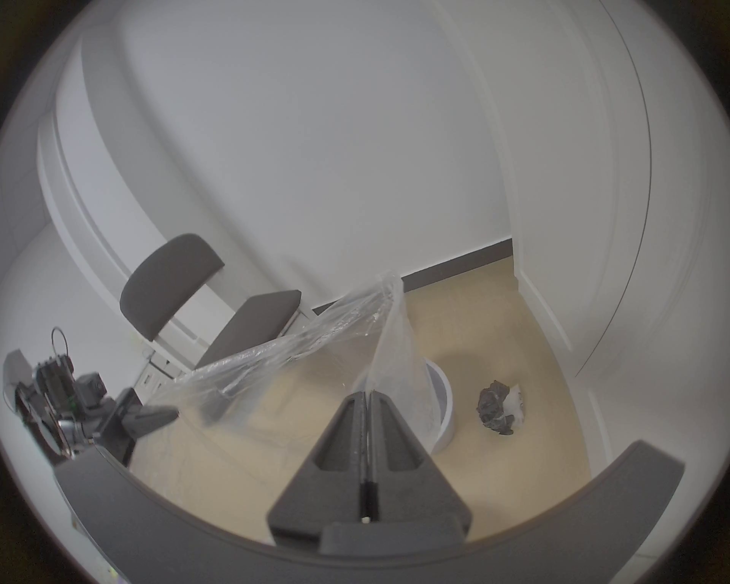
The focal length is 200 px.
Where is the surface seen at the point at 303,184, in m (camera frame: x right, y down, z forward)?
(-0.235, -0.401, 0.656)

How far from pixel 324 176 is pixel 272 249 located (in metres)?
0.42

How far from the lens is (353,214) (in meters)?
0.72

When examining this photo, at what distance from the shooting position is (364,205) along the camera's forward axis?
2.281 ft

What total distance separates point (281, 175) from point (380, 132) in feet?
1.26

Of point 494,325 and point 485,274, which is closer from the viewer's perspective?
point 494,325

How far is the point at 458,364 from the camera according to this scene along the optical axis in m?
0.58

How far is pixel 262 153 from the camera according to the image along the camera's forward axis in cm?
57.3

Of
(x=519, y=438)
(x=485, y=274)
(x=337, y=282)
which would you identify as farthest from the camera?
(x=337, y=282)

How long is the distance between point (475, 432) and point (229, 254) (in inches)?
45.11

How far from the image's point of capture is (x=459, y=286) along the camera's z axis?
80.2 cm

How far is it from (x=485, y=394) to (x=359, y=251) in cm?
67.9

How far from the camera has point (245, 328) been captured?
1.558ft

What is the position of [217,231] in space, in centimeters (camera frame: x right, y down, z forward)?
(-69.1, -28.4, 75.1)

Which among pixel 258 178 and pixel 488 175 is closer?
pixel 488 175

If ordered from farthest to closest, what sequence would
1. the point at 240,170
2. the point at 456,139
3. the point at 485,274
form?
the point at 485,274 > the point at 240,170 > the point at 456,139

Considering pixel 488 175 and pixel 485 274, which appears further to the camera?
pixel 485 274

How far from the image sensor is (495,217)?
2.158 feet

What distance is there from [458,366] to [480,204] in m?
0.59

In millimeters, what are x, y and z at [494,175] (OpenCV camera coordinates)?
(455, -415, 553)

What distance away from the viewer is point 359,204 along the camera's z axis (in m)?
0.69

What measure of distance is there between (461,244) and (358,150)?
0.54 metres

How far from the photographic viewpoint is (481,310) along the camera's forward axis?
670 millimetres
